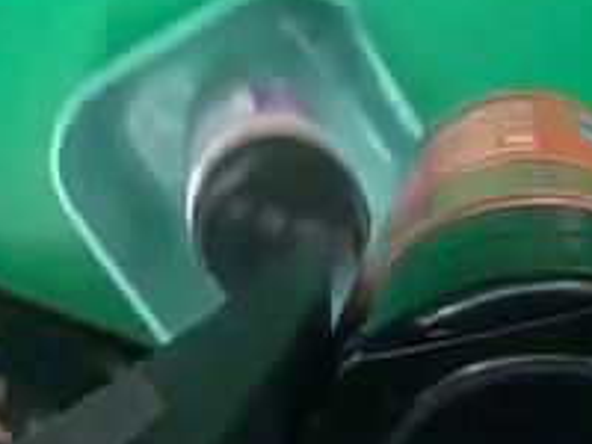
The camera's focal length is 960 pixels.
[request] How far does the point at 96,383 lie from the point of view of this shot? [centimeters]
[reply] Roughly 34.1cm.
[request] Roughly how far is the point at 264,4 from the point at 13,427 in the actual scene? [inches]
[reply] Roughly 6.0in.
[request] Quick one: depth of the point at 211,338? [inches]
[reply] Roughly 3.3in.
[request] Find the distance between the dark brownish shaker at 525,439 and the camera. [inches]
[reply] Roughly 3.1in.
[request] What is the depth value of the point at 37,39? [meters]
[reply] Roughly 0.338m.
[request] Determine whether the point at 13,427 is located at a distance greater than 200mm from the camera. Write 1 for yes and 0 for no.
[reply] 1
